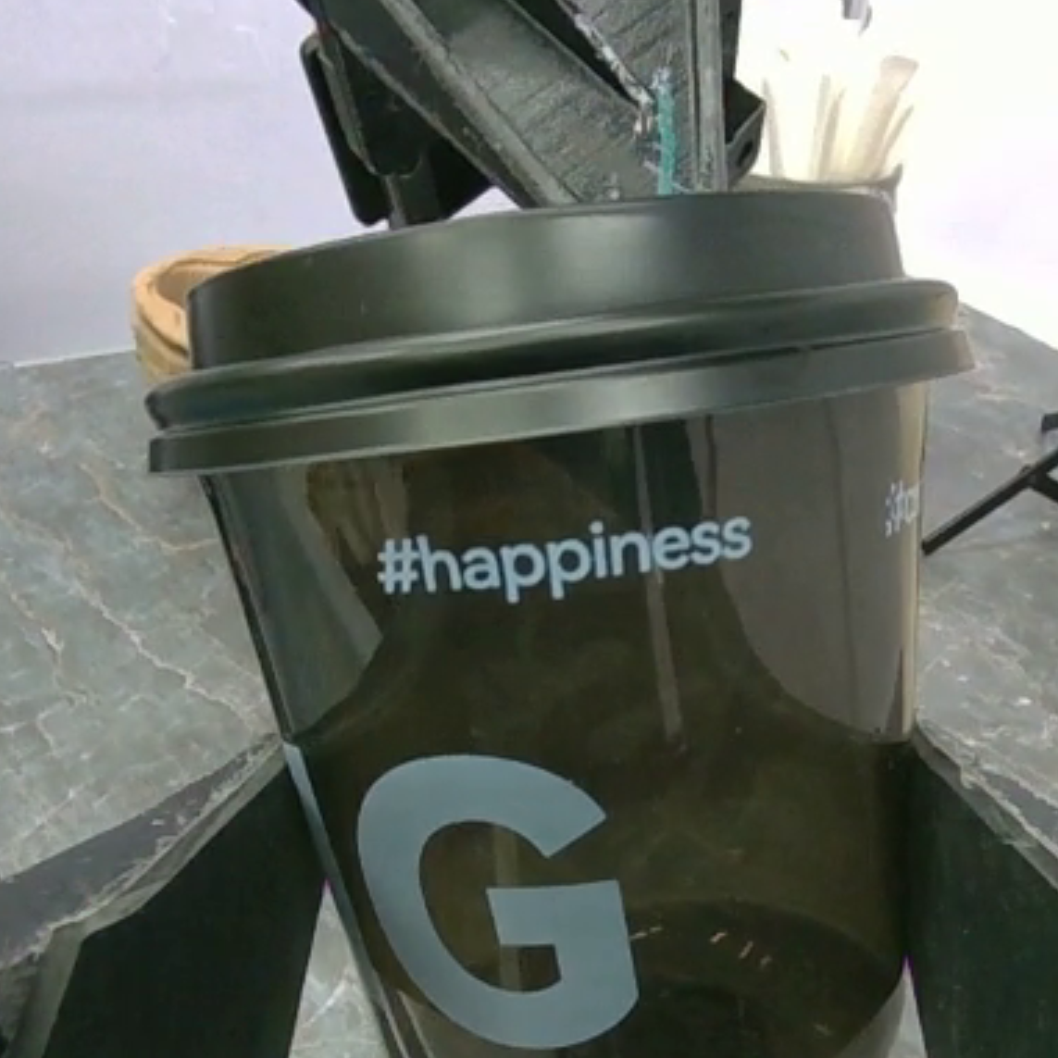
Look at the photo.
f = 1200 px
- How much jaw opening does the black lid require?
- 18 mm.
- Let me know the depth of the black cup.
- 93 mm.
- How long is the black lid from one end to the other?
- 65 mm.
